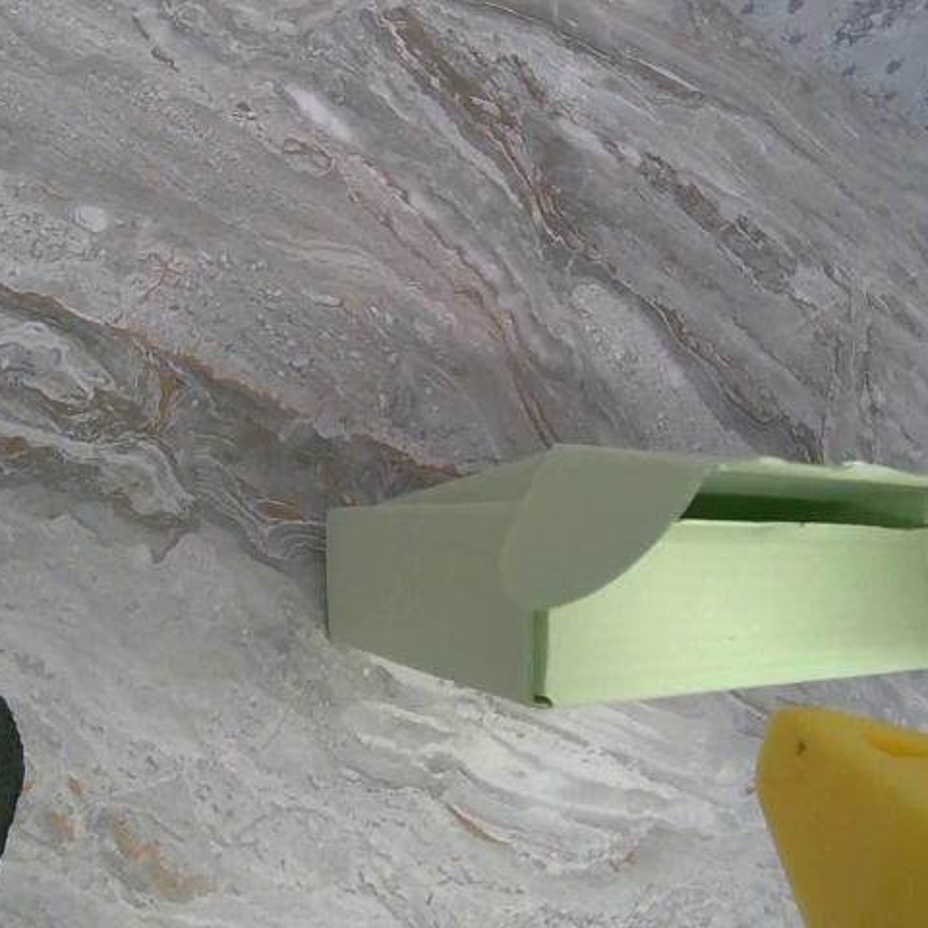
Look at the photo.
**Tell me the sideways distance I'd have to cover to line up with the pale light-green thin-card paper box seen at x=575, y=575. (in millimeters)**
34 millimeters to the right

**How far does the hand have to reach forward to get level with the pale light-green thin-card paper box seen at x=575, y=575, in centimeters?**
4.5 centimeters

